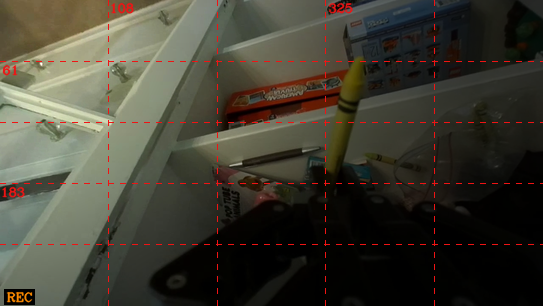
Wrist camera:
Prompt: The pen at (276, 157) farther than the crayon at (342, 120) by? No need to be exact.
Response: Roughly 30 cm.

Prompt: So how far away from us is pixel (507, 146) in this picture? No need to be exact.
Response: About 38 cm.

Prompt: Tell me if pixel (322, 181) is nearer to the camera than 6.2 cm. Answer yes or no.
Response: no

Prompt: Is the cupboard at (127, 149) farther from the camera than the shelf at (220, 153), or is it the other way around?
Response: That would be the shelf.

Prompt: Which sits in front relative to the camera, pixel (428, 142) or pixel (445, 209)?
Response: It's pixel (445, 209).

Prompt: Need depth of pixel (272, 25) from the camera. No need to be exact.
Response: Pixel (272, 25) sits about 90 cm away.

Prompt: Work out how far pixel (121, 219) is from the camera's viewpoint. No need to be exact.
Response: Maybe 34 cm.

